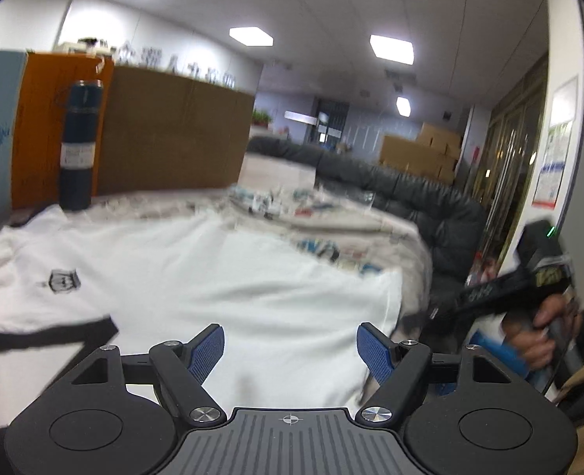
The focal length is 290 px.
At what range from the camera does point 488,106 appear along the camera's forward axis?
352.8 cm

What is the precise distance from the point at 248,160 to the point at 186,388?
0.834 m

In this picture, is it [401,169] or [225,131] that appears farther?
[401,169]

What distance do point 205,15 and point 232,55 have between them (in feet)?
5.492

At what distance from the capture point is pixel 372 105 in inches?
201.17

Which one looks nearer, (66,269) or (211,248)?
(66,269)

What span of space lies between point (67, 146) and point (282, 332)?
1.371ft

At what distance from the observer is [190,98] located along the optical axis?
57.4cm

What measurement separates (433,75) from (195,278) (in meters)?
4.586

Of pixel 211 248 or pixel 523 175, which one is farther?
pixel 523 175

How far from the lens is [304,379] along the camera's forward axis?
18.2cm

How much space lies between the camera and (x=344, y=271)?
1.225ft

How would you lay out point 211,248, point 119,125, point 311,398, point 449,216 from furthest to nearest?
point 449,216
point 119,125
point 211,248
point 311,398

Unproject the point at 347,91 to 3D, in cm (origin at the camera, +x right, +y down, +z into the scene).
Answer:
(107.6, -289.7, 520.2)

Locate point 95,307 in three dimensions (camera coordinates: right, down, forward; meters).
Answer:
(-0.159, 0.053, 0.192)

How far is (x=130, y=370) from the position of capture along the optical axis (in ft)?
0.241

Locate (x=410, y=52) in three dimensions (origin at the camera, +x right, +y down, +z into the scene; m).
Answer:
(1.507, -2.411, 2.993)

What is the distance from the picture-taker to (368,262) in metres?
0.411

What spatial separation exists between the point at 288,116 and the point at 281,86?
26.55 inches

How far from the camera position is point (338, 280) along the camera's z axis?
13.30 inches

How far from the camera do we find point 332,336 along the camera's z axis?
0.234 meters

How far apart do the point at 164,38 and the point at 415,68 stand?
377.5 cm

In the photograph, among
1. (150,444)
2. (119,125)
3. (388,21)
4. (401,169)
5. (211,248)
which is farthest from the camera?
(388,21)
